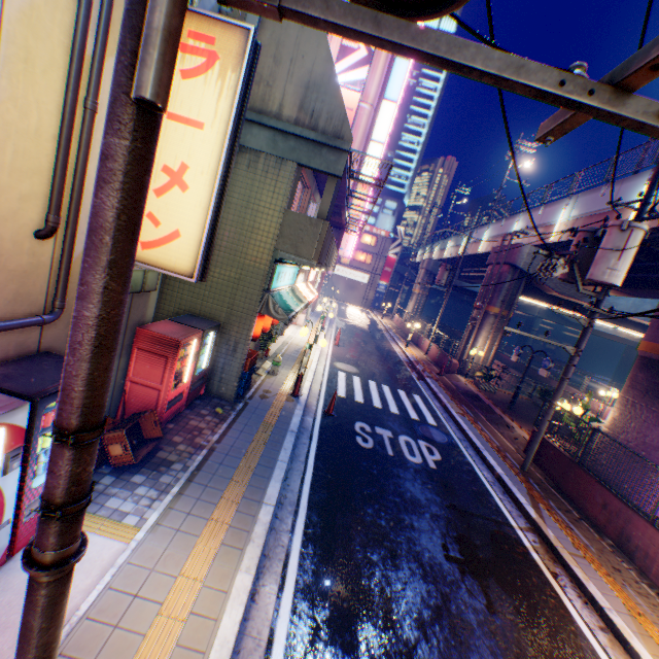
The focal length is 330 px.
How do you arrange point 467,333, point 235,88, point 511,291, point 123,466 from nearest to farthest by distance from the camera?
point 235,88 < point 123,466 < point 511,291 < point 467,333

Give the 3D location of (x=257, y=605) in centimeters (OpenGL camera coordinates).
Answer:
(-95, -368, -439)

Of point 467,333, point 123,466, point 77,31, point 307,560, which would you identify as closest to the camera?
point 77,31

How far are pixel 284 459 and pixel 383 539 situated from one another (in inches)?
100

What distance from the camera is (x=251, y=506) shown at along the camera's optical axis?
577 cm

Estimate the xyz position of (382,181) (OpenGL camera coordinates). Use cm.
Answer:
(170, 473, -1055)

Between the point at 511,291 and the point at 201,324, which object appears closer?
the point at 201,324

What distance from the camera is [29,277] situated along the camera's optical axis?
4.03 metres

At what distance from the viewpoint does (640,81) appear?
126 centimetres

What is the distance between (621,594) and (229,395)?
9575 millimetres

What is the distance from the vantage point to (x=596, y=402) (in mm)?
22547

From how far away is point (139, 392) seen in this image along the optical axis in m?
6.84

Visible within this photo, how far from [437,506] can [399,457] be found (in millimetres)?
1841

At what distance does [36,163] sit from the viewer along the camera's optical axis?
370 cm

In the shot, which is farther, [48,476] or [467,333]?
[467,333]

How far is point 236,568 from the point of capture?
459 cm

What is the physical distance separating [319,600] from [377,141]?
106ft

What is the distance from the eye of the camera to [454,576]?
5.91 metres

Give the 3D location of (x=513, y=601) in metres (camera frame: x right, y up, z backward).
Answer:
(3.21, -4.75, -5.75)

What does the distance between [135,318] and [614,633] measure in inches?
406

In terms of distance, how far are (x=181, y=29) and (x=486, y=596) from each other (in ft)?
26.1

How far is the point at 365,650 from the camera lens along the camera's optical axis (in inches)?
168

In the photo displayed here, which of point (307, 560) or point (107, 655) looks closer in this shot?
point (107, 655)
